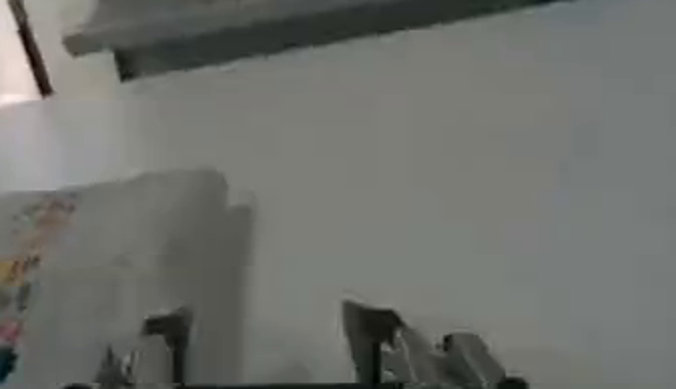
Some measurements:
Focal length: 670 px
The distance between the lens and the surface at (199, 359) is 0.25 metres.
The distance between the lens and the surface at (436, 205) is 0.33 metres.
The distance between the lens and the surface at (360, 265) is 0.29 metres.
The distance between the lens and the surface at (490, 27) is 0.57 metres.
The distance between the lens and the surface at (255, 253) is 0.31 metres.
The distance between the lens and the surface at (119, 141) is 0.47 metres.
